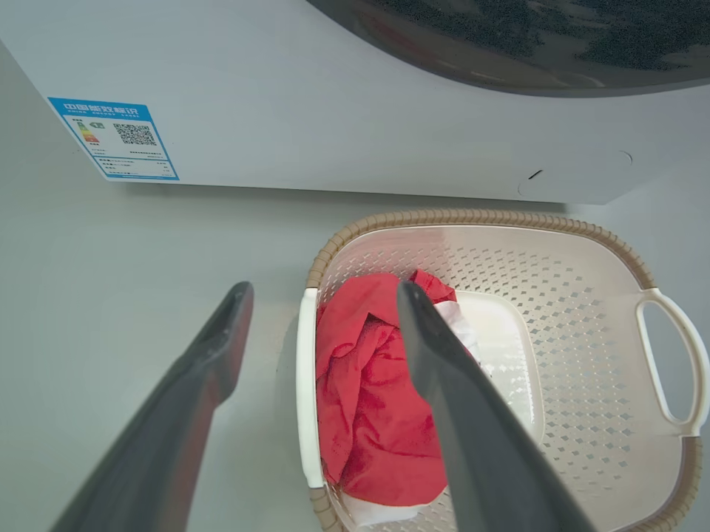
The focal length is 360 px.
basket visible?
Yes.
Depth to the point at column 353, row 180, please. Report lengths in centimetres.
33.5 cm.
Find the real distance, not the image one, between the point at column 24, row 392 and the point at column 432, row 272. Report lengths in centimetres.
37.1 cm.
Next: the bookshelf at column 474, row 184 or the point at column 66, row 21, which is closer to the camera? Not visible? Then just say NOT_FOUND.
NOT_FOUND
